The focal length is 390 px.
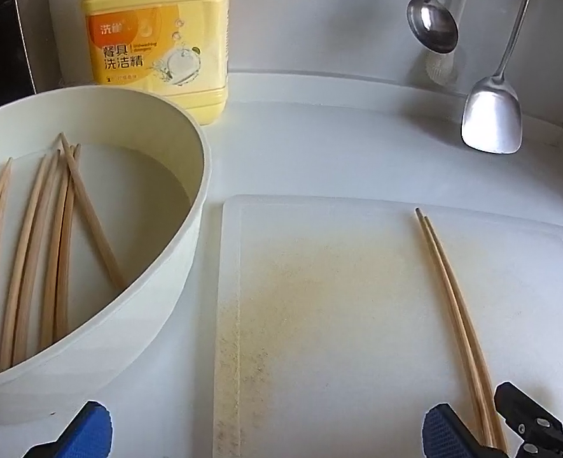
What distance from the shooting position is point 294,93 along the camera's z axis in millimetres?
465

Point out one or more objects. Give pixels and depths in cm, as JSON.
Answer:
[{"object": "white bowl", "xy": [166, 279], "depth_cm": 18.3}, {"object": "yellow detergent bottle", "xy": [160, 24], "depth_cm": 31.3}]

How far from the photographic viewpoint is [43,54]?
34.7 cm

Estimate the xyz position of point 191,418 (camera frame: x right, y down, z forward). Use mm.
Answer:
(-49, 103, 191)

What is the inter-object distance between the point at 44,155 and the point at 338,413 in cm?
32.7

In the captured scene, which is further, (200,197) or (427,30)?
(427,30)

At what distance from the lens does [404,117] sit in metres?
0.48

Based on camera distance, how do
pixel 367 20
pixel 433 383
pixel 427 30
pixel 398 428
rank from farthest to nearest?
pixel 367 20
pixel 427 30
pixel 433 383
pixel 398 428

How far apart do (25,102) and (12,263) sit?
0.539 feet

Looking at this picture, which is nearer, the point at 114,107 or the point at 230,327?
the point at 230,327

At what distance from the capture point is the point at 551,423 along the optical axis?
0.13 meters

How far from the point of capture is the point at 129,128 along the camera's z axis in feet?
1.04

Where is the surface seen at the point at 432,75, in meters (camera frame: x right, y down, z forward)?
(0.194, -0.205, 0.454)

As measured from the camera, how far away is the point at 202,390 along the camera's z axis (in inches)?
7.98

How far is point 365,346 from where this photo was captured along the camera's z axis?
22.3 cm

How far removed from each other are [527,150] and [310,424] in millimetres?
519

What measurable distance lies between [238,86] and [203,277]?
28.1 cm

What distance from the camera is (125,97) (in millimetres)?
302
